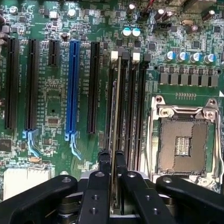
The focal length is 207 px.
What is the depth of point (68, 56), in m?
0.21
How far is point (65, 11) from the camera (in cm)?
20.7
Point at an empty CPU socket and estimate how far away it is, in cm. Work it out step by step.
Location: (184, 143)
Opposite edges: (182, 174), (186, 119)
Span in the image = sqrt((186 - 182)^2 + (174 - 119)^2) = 55 px
Physical span: about 5.6 cm
Distance from the camera = focal length * physical span / span in the image = 207 * 5.6 / 55 = 21.1 cm
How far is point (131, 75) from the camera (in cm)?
20.5
